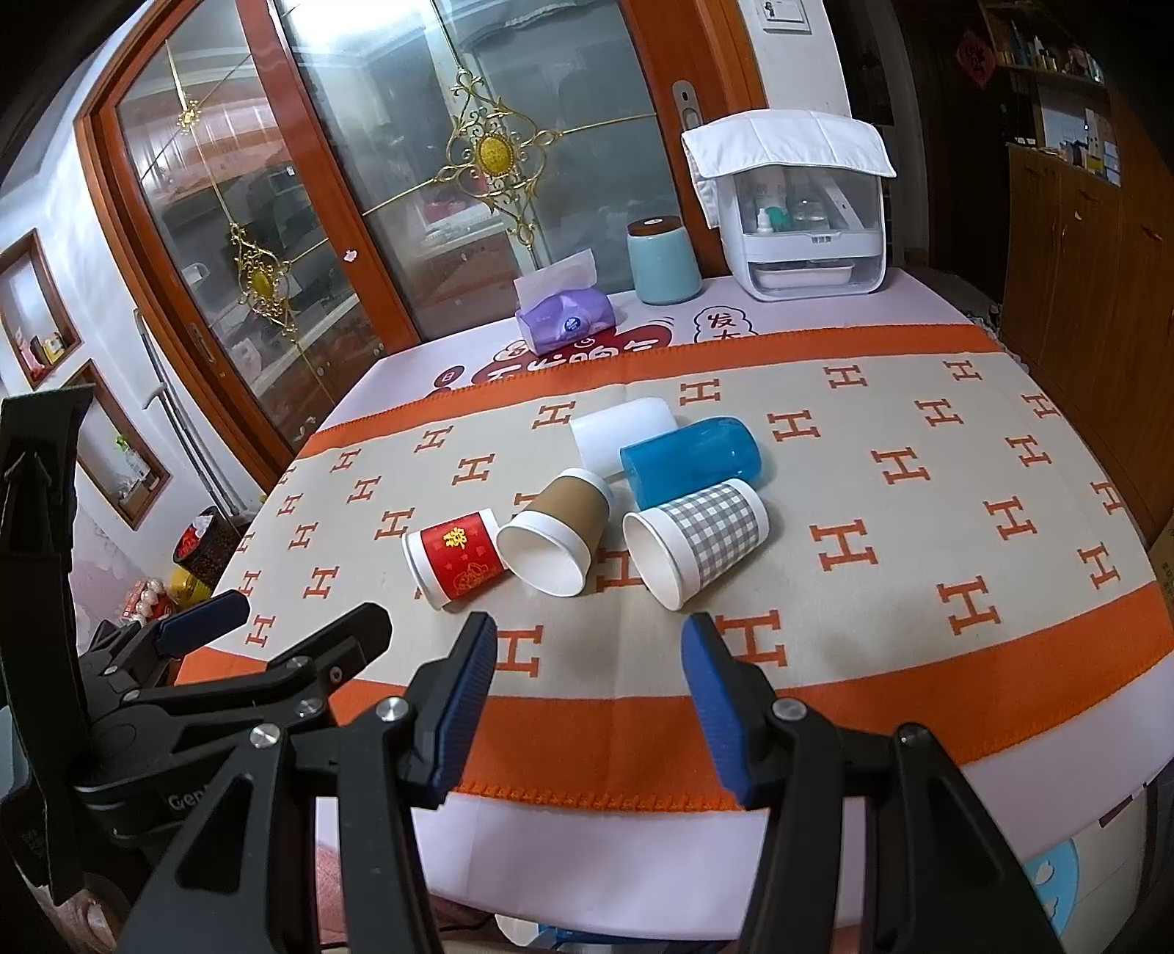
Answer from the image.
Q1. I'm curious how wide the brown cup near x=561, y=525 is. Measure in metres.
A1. roughly 0.061 m

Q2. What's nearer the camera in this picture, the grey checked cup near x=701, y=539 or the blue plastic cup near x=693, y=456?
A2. Looks like the grey checked cup.

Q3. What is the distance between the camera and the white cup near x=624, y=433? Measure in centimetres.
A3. Around 38.6 cm.

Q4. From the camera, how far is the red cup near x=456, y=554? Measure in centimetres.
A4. 33.6 cm or so.

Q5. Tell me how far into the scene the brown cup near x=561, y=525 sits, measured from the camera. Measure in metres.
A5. Somewhere near 0.316 m.

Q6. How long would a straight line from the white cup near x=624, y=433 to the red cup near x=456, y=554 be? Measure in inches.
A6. approx 6.8 in

